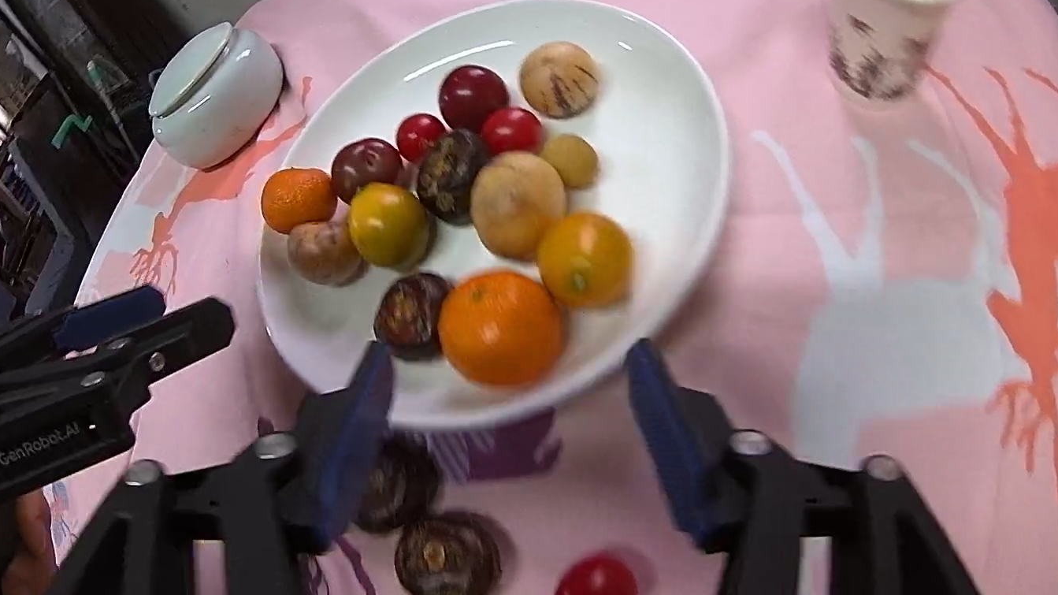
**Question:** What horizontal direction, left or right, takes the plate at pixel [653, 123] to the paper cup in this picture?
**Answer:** Right

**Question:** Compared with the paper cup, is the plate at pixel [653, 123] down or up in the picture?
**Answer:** Down

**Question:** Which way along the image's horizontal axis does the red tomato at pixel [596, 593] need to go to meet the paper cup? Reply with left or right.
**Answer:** Right

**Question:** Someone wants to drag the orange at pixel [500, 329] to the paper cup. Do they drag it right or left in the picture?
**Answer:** Right

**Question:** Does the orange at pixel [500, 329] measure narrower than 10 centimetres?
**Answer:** Yes

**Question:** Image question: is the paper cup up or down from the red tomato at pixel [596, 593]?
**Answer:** Up

